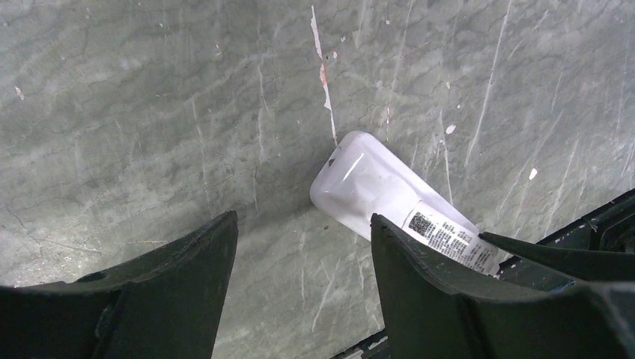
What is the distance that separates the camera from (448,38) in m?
0.193

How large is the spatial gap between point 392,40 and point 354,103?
41 mm

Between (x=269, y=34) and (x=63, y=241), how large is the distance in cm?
13.0

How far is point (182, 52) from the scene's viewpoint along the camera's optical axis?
13.8 cm

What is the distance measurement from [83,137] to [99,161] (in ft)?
0.037

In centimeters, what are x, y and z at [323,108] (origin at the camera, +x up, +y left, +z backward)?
(3.9, -0.4, -17.2)

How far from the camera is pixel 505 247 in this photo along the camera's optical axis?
0.170 m

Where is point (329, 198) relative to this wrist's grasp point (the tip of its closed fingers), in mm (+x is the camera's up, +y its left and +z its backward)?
(8, -13, -22)

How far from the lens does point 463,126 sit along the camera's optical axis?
21.7 cm

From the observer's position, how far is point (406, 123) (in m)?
0.197

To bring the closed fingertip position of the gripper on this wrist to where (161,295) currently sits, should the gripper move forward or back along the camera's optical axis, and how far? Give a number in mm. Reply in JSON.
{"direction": "back", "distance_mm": 73}

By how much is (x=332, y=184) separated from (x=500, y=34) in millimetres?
154

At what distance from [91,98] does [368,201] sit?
0.443 ft

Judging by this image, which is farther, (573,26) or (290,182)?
(573,26)

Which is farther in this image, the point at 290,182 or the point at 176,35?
the point at 290,182

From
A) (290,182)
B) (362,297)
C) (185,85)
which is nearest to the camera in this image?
(185,85)

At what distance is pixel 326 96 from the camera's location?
0.171 metres

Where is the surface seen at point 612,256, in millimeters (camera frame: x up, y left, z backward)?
(-31, -122, -132)

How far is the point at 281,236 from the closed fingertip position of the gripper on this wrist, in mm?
38

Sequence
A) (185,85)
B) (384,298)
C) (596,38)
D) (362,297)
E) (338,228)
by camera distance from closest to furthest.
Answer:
(384,298) → (185,85) → (338,228) → (362,297) → (596,38)

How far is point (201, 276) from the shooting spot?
0.103 m

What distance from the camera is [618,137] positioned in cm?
30.4

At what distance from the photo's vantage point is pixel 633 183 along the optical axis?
34.1 cm

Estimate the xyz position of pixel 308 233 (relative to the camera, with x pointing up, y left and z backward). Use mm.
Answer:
(-31, 5, -189)

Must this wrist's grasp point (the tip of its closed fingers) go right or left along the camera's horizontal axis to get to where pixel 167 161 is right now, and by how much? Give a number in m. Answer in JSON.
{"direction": "left", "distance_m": 0.062}

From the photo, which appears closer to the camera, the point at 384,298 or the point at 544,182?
the point at 384,298

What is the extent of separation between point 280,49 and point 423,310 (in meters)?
0.130
